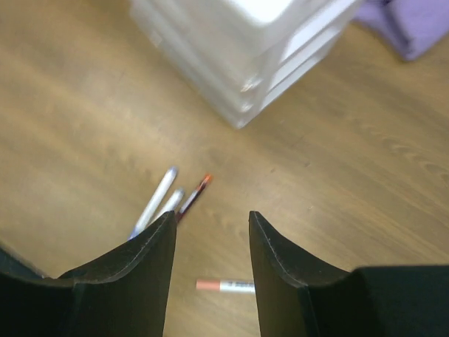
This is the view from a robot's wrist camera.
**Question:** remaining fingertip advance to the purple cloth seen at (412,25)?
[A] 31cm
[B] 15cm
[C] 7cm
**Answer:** [A]

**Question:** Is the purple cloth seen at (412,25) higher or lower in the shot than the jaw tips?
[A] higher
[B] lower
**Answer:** [A]

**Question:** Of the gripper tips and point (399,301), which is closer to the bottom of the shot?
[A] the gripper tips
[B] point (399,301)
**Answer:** [B]

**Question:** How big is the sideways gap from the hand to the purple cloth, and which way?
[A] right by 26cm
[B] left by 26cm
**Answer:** [A]

